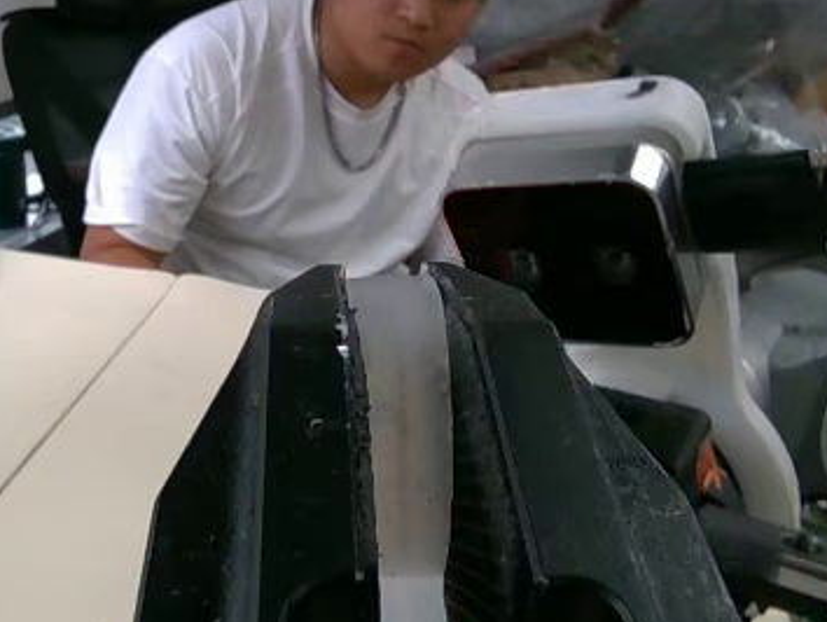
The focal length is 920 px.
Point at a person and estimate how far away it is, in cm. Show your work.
Position in the image: (318, 108)
Endpoints: (168, 30), (487, 92)
Apparent span = sqrt((487 - 168)^2 + (92 - 30)^2) = 325 px
True span: about 40.3 cm
Depth = focal length * true span / apparent span = 920 * 40.3 / 325 = 114.1 cm
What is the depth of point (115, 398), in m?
0.549
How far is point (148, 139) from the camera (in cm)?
99.0
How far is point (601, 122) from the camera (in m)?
0.162
